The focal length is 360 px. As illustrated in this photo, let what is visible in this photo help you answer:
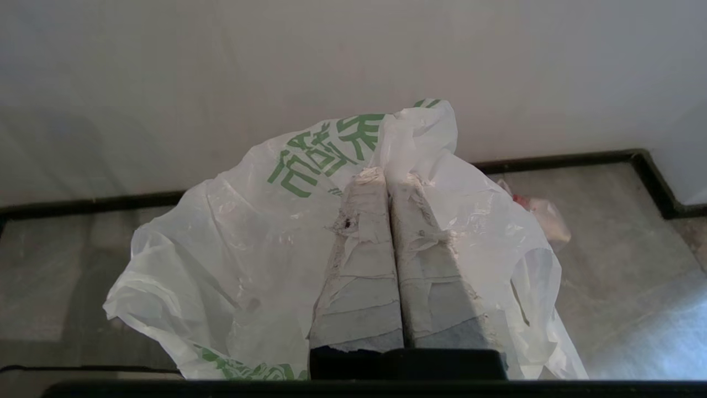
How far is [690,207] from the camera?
2.772ft

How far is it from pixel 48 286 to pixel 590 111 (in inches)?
48.10

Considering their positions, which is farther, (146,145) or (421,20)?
(146,145)

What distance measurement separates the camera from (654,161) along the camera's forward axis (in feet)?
2.94

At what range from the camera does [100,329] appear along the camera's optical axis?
71.6cm

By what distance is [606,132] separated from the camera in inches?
32.82

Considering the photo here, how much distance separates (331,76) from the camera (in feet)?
1.99

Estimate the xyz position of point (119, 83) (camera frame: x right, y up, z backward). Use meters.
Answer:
(-0.375, 0.186, -0.567)

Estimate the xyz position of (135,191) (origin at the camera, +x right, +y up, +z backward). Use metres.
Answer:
(-0.503, 0.021, -0.818)

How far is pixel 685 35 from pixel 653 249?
1.494 feet

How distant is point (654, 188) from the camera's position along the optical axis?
2.899 feet

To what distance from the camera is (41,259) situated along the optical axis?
79.1cm

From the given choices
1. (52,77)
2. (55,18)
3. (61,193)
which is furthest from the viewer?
(61,193)

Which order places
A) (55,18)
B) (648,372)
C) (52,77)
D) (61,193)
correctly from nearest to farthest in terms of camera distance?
(55,18) → (52,77) → (648,372) → (61,193)

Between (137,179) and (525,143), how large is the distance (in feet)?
2.90

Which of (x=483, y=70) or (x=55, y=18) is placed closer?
(x=55, y=18)

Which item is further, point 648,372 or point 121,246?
point 121,246

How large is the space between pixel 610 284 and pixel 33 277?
124.9 cm

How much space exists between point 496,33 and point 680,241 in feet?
2.25

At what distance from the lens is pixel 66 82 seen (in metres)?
0.55

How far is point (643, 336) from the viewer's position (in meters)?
0.71

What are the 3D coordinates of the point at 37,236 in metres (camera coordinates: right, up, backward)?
(-0.729, -0.082, -0.819)

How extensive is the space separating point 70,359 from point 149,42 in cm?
61.6
